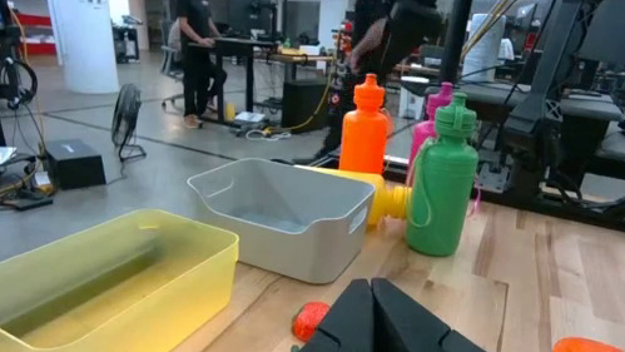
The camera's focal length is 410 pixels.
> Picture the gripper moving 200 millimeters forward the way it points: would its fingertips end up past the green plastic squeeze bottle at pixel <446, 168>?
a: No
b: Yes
a: No
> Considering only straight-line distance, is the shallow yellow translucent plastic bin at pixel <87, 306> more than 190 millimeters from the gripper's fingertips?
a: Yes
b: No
a: Yes
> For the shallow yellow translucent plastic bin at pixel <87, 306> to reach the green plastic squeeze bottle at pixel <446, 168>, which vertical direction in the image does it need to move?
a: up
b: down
a: up
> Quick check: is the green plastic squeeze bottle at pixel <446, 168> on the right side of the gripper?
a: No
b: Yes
b: Yes
